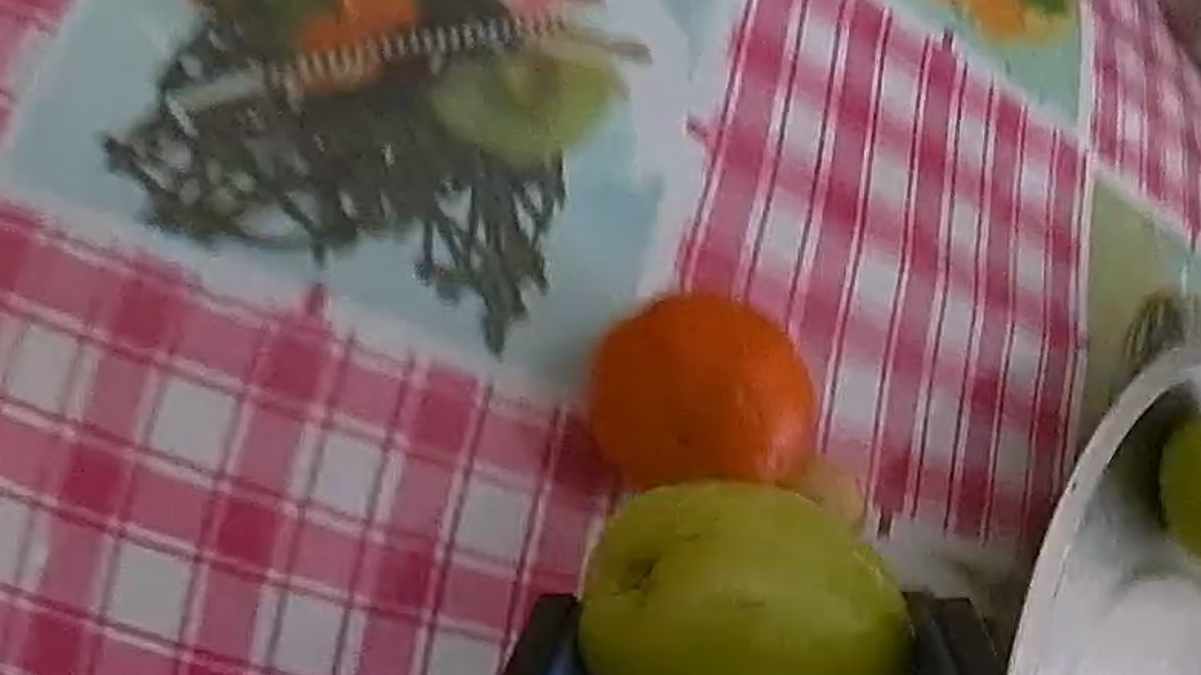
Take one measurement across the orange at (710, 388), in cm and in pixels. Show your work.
Physical size ≈ 3.5 cm
Endpoints: (588, 394), (813, 384)
Size in the image = √((813 - 588)² + (394 - 384)²) = 225 px
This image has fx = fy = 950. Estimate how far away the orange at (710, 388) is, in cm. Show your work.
Distance = focal length · physical size / size in the image = 950 · 3.5 / 225 = 14.8 cm
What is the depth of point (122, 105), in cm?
12.2
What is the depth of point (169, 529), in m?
0.12
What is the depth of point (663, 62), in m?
0.18
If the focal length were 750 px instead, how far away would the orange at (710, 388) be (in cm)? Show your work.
Distance = focal length · physical size / size in the image = 750 · 3.5 / 225 = 11.7 cm
